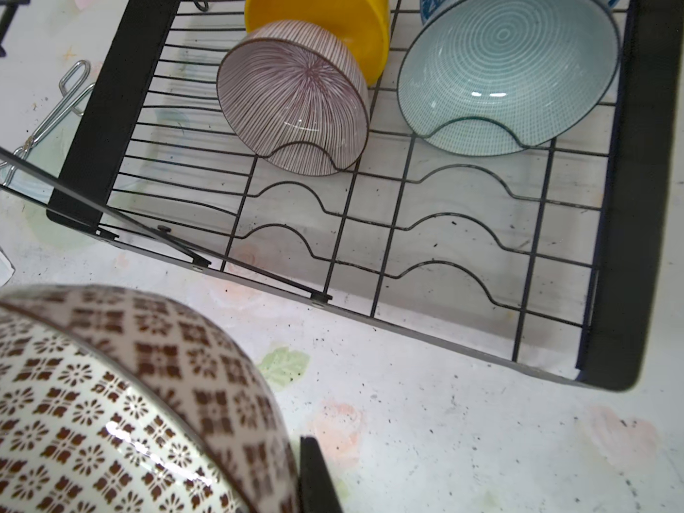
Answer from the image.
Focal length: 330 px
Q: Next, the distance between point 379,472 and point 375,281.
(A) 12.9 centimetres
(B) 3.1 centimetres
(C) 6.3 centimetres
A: (A) 12.9 centimetres
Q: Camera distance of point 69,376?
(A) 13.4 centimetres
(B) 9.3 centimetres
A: (B) 9.3 centimetres
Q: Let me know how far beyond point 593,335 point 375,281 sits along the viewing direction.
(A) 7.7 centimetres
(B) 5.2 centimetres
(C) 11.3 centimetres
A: (B) 5.2 centimetres
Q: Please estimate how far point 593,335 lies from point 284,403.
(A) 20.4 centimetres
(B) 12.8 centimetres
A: (A) 20.4 centimetres
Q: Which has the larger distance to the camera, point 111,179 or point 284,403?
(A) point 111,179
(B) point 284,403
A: (A) point 111,179
